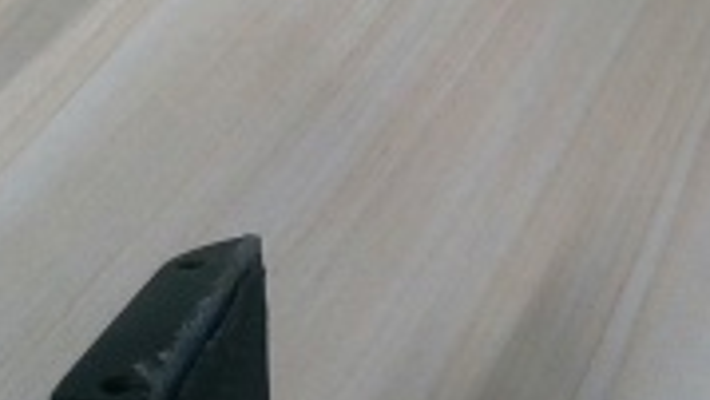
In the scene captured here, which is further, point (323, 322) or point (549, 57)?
point (549, 57)

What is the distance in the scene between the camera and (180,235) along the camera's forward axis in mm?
153

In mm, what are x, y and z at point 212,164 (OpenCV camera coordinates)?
(-25, -6, 160)

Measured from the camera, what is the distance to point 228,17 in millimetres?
175

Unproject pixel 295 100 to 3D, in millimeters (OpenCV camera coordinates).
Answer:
(-11, -19, 167)

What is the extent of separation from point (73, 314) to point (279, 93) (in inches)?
2.16

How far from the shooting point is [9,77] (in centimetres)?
16.6

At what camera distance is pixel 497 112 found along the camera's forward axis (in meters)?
0.17

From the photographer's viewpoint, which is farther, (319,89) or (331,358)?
(319,89)

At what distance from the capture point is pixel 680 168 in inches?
6.47

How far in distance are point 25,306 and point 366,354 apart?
0.06m

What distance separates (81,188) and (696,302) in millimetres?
112

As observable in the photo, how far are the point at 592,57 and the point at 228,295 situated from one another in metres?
0.12

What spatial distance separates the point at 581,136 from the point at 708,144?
0.03 m

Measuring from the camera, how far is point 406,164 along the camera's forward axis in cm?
16.2

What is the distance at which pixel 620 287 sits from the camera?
153 millimetres

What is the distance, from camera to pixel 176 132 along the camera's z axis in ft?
0.53

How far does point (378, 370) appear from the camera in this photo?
14.4 cm

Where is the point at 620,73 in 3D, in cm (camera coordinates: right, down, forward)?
(5.5, -2.6, 17.4)
